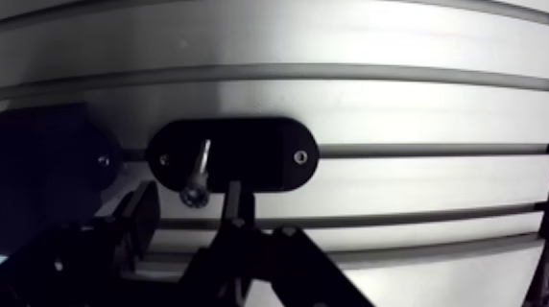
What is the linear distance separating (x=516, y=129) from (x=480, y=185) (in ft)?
0.165

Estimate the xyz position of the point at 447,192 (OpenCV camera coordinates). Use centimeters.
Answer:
(12.3, 2.7, 24.0)

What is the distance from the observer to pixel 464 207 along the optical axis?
0.244 metres

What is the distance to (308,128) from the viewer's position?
0.224 m

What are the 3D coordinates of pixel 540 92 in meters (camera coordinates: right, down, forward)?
(0.200, -0.046, 0.220)

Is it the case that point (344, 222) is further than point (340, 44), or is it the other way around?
point (344, 222)

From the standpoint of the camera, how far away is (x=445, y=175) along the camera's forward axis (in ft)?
0.775

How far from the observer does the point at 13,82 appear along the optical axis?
0.683 ft

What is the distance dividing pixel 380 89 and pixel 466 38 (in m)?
0.071

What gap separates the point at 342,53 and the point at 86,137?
6.56 inches

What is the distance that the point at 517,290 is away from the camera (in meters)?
0.256

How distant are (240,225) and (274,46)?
120 millimetres

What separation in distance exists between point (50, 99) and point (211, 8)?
12.5cm

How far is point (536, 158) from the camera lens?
0.235 m

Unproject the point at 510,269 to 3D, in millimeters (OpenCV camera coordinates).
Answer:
(197, 95, 249)

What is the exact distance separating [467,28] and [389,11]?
0.057 meters

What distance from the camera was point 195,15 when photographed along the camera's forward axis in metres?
0.203

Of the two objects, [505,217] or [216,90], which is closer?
[216,90]

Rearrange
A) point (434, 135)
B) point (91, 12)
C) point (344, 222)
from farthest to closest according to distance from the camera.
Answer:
point (344, 222)
point (434, 135)
point (91, 12)

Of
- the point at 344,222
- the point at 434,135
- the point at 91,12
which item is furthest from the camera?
the point at 344,222

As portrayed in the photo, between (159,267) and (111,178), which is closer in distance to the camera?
(111,178)

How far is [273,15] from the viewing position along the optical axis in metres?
0.204

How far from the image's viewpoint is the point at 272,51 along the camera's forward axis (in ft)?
0.689
